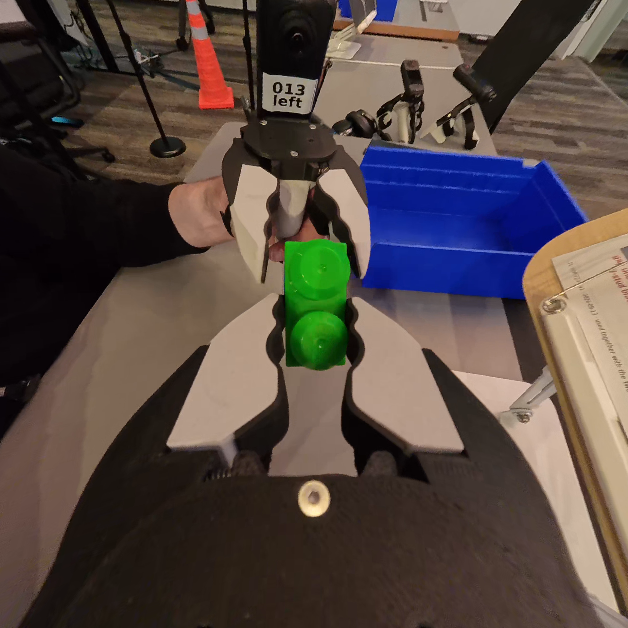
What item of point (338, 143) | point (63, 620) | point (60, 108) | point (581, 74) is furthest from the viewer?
point (581, 74)

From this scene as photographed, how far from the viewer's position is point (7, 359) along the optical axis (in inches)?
10.33

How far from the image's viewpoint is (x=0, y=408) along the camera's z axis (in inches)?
10.35

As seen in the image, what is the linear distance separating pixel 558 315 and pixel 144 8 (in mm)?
5981

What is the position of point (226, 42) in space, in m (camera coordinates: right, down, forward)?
(-1.046, -3.249, 3.151)

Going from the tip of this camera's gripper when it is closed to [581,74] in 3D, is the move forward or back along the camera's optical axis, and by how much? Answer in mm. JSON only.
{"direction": "forward", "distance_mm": 2947}

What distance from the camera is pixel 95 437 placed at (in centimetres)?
27.8

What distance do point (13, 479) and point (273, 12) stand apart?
43.8 cm

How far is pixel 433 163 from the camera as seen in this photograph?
16.73 inches

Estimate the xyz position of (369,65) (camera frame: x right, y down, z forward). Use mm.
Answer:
(235, -1057, 1119)

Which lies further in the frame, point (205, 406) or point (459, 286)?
point (459, 286)

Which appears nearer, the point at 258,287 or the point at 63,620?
the point at 63,620

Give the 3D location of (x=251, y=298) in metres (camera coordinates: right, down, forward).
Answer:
(-0.090, -0.023, 0.380)

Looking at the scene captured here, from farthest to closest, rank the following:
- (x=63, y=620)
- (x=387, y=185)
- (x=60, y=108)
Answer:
(x=60, y=108) → (x=387, y=185) → (x=63, y=620)

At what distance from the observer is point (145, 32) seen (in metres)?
3.157

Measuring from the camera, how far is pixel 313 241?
116 mm

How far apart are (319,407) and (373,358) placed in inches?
9.30

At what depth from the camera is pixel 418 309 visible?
382 mm

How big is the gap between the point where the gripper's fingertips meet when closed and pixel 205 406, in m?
0.085

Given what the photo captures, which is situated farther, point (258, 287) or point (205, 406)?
point (258, 287)

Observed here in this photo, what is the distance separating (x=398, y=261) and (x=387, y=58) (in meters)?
1.375

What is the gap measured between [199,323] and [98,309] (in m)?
0.138

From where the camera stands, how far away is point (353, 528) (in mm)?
47

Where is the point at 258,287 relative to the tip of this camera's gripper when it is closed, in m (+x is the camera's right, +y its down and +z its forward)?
(-0.082, -0.032, 0.245)

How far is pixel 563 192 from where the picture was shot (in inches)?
14.66

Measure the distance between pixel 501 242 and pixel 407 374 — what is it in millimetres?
503

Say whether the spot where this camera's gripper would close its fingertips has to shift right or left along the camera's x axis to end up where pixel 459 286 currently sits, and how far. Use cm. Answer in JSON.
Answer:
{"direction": "right", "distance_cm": 20.6}
